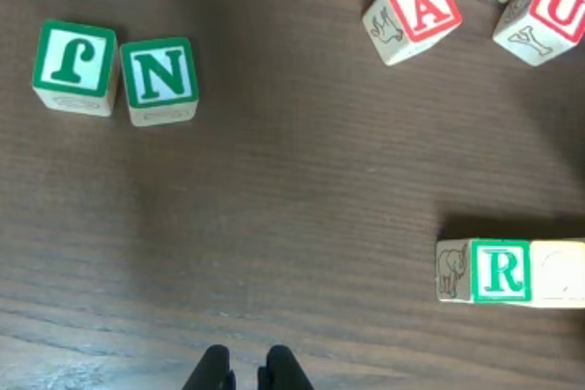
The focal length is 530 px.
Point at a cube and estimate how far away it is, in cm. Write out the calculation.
Location: (75, 62)
Opposite edges: (36, 62), (116, 73)
Span in pixels = √((116 − 36)² + (73 − 62)²) = 81 px
Actual span ≈ 3.2 cm
Distance = focal length × actual span ÷ span in pixels = 530 × 3.2 ÷ 81 = 20.9 cm
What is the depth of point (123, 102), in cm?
24.6
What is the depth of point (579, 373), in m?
0.264
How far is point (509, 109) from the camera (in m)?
0.276
